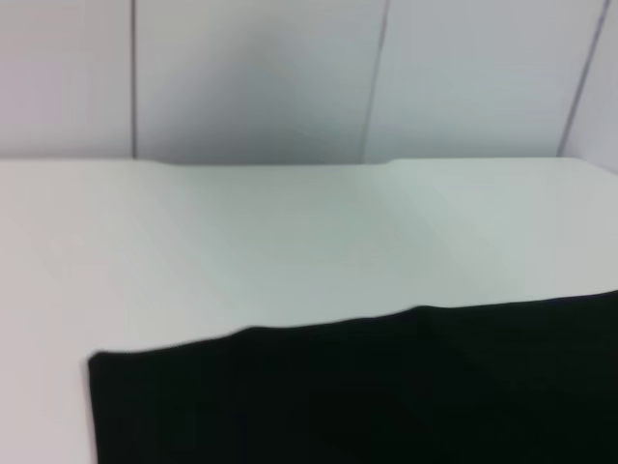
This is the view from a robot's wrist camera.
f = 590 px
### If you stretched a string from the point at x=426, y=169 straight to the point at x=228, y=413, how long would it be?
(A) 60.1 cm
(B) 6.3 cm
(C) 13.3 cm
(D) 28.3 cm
(A)

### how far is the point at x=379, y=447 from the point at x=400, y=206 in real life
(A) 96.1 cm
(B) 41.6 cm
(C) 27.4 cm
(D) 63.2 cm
(B)

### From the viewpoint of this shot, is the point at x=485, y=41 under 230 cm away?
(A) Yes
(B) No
(A)

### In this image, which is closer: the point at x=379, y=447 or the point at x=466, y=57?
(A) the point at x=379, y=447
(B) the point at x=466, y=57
(A)

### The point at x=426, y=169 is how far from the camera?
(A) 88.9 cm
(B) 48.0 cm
(A)

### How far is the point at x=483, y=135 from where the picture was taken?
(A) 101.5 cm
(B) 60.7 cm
(A)

